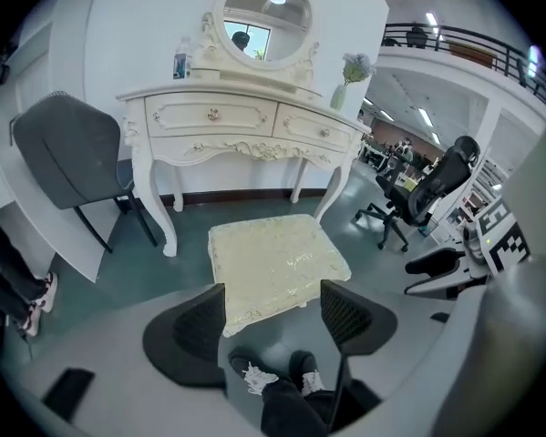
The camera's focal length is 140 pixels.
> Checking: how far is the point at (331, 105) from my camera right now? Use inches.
19.0 inches
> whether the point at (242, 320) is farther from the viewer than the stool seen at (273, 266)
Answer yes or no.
no
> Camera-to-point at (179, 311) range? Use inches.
1.9 inches
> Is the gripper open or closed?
The gripper is open, with a wide gap between its two black fingers.
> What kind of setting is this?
An indoor office or lab space
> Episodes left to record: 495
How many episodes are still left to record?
There are 495 episodes left to record.
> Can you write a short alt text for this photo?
A wide-angle view past two black gripper fingers shows an ornate cream dressing table with a mirror and a padded seat in front of it.
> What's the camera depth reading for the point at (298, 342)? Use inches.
19.8 inches
